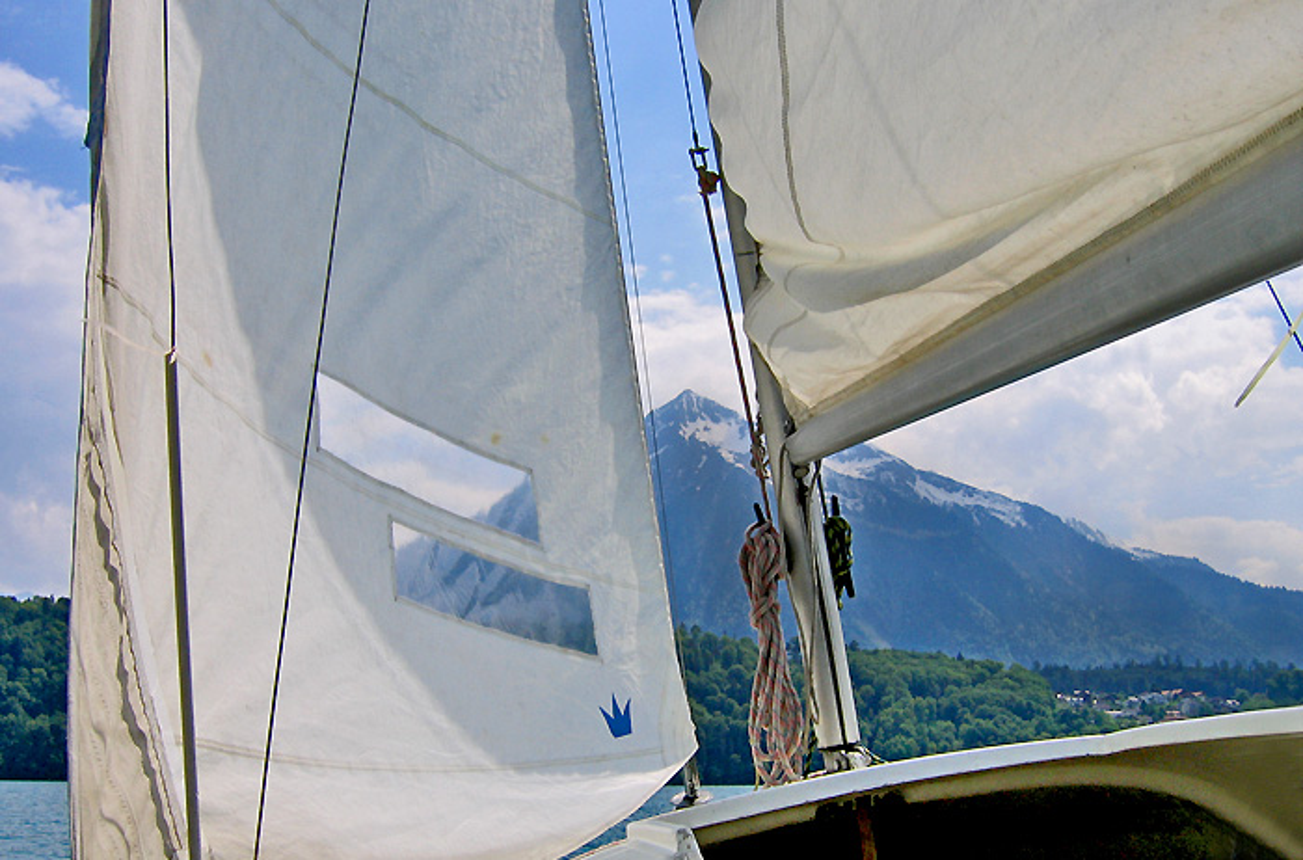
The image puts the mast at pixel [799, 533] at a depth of 2.07 meters.
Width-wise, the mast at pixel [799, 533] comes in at 0.07 meters.
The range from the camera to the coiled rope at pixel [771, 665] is 1.99 meters.
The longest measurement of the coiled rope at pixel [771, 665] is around 0.49 meters.
